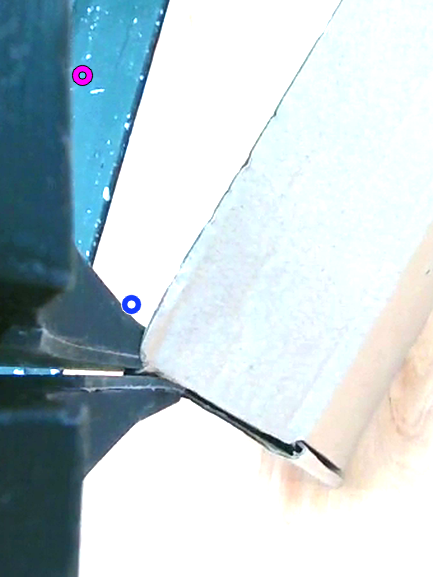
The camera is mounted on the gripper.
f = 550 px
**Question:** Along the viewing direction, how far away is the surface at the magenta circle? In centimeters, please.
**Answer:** 34.5

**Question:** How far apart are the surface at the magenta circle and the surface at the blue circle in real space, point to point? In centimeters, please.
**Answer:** 15.5

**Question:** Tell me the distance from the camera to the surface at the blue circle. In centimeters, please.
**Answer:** 27.3

